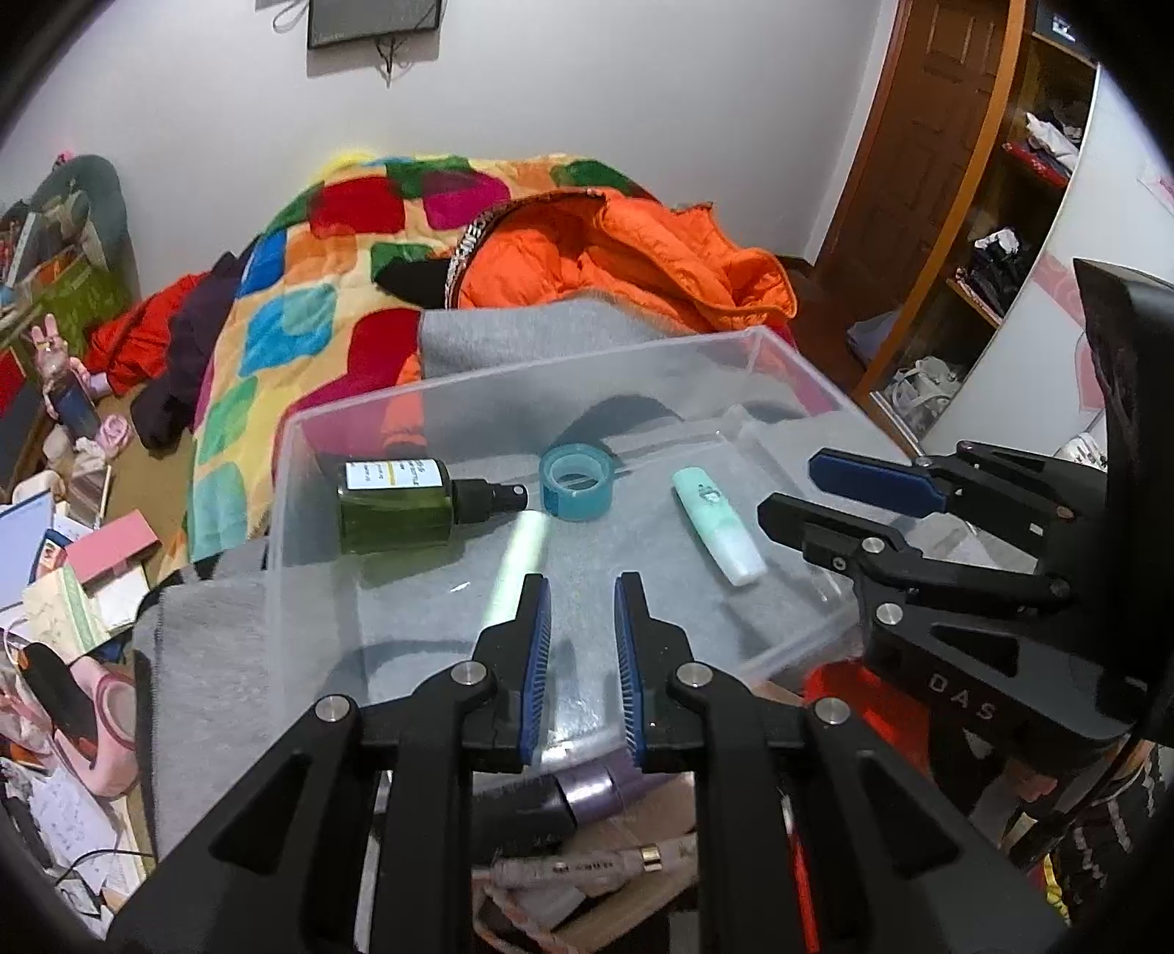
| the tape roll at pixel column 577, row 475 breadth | 3.6 cm. |
